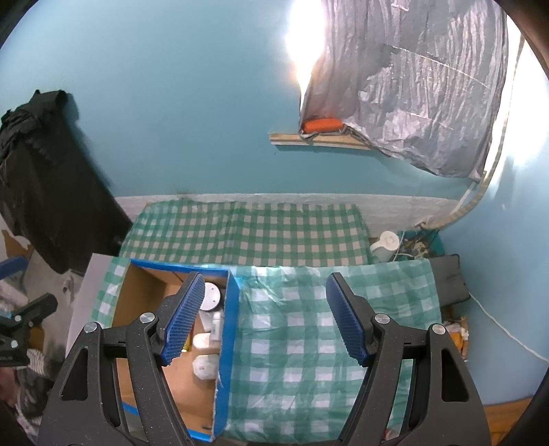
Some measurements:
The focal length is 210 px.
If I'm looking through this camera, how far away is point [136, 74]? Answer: 53.0 cm from the camera.
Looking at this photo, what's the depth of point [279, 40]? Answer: About 46.7 cm.
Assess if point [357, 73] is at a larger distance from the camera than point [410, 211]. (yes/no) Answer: No
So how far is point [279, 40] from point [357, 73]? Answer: About 29.2 cm apart.
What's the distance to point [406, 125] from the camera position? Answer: Around 59.2 cm.
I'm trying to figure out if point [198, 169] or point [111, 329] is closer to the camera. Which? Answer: Point [111, 329], I think.
